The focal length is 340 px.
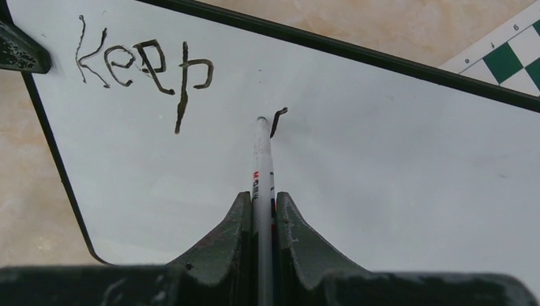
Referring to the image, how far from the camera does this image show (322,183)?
209 millimetres

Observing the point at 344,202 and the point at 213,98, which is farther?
the point at 344,202

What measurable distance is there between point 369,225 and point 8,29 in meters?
0.232

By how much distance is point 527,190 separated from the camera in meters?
0.185

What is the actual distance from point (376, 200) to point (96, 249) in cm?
26.6

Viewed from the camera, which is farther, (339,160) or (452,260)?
(452,260)

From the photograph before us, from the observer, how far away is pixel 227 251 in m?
0.080

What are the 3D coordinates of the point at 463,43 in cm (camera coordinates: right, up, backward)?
(22.7, 12.9, -39.3)

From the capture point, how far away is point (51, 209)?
0.377m

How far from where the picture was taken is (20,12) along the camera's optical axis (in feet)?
0.541

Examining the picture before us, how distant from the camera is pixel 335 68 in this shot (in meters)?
0.155

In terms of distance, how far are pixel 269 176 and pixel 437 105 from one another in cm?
8.6

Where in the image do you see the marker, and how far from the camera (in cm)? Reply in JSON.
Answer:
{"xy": [261, 156], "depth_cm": 15.9}

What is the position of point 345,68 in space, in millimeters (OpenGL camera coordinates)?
(34, 38, -154)

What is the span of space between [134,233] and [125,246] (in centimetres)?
3.1

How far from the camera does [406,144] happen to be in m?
0.177

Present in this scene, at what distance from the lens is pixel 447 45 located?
392 mm
